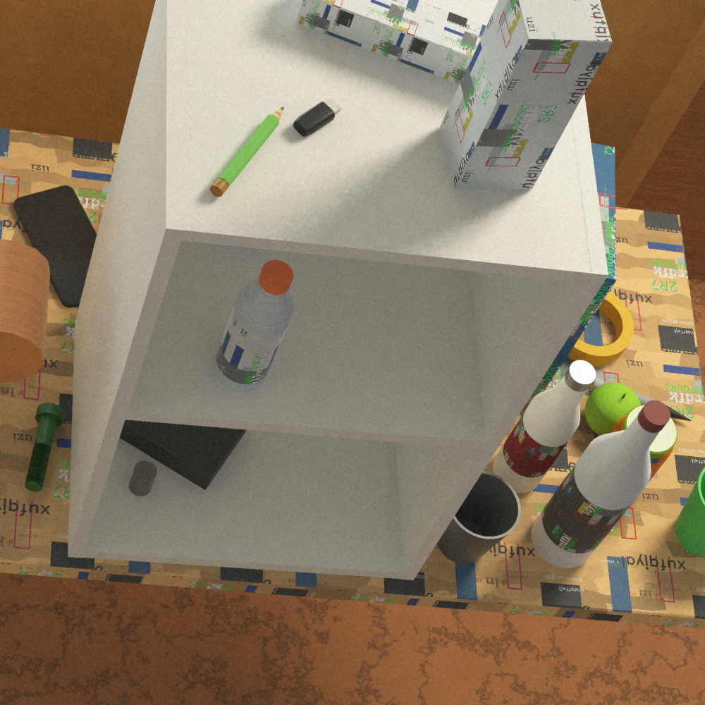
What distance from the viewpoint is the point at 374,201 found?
1751 mm

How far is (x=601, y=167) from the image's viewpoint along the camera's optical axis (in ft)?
7.58

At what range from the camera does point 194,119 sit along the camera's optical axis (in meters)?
1.75

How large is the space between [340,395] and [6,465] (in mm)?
444

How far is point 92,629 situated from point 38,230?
0.89m

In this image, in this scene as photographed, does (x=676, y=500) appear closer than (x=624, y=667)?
Yes

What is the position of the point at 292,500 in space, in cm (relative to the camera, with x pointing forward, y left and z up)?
(229.0, 6.7, -16.7)

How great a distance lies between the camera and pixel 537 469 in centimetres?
233.9

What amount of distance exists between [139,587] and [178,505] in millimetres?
919

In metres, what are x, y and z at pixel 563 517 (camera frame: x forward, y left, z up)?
(2.276, -0.237, -0.185)

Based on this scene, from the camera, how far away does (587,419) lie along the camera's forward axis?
7.996 feet

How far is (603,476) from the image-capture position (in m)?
2.19

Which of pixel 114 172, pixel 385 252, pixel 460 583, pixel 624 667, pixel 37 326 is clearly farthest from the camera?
pixel 624 667

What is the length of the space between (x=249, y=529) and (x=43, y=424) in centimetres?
25.7

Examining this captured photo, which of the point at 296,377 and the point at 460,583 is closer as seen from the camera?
the point at 296,377

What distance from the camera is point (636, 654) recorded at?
10.805 ft

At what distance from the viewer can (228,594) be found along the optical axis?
10.397ft
